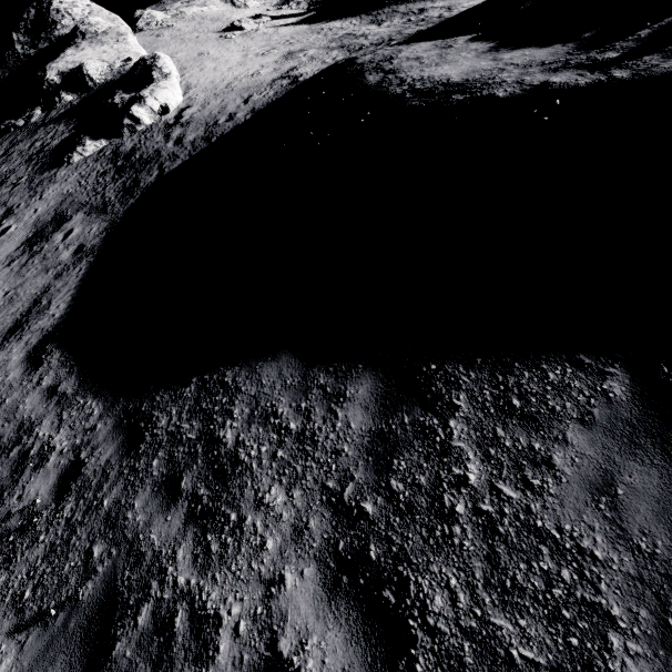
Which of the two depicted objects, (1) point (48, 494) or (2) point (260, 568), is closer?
(2) point (260, 568)

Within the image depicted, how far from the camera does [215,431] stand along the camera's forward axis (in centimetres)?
464

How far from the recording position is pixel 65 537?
4488 millimetres

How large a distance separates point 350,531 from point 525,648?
1554 mm

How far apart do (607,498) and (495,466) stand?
871mm

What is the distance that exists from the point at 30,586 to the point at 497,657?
5.00 meters

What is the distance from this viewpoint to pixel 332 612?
3094mm

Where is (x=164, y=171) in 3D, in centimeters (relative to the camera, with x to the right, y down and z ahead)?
(-685, -658, 1436)

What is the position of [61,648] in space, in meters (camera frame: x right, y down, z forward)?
(-2.71, 3.10, 3.59)

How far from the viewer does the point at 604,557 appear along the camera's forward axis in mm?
2717

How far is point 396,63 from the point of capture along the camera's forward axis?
33.8 ft

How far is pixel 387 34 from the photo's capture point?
72.9 ft

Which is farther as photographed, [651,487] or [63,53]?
[63,53]

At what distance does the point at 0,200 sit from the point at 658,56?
24.5 meters

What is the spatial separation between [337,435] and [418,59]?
1100 cm

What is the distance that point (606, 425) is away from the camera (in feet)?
10.6

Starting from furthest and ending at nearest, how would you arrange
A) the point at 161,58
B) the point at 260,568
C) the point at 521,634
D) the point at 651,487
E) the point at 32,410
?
the point at 161,58, the point at 32,410, the point at 260,568, the point at 651,487, the point at 521,634

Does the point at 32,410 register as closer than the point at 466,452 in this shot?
No

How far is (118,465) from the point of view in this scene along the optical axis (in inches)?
195

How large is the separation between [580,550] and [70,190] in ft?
68.1

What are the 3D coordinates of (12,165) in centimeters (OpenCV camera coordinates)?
(-1873, -985, 2096)

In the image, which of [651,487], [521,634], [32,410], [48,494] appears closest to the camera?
[521,634]

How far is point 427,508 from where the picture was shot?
3332 millimetres
